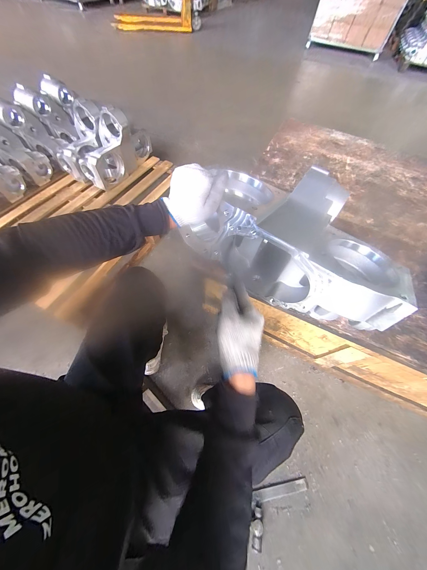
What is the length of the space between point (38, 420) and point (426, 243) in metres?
1.253

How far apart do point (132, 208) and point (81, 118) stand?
3.734 feet

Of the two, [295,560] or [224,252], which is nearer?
[224,252]

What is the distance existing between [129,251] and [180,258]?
2.385ft

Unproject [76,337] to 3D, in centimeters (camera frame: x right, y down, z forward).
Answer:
(-55.5, 21.0, 81.7)

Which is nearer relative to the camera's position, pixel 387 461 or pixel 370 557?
pixel 370 557

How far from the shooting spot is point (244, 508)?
238 mm

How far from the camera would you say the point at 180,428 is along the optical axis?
420 millimetres

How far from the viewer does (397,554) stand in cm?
63.3

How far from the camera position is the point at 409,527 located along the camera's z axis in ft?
2.179

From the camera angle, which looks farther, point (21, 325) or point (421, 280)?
point (21, 325)

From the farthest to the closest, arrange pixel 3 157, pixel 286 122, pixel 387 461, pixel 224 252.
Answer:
pixel 3 157
pixel 286 122
pixel 387 461
pixel 224 252

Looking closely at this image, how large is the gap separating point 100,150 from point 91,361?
101.8 cm

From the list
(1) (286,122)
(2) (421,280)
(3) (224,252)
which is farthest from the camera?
(1) (286,122)

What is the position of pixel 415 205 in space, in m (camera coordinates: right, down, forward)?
(0.665, -0.266, 0.640)

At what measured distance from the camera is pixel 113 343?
87.1cm

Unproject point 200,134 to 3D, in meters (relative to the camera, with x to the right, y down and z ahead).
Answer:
(-0.107, -1.250, 1.578)

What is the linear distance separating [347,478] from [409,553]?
201 mm

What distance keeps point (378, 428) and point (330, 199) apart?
36.09 inches

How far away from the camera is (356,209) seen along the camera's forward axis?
2.039ft

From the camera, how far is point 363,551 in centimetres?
64.7

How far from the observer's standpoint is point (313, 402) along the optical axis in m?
0.827

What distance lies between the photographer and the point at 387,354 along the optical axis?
17.56 inches
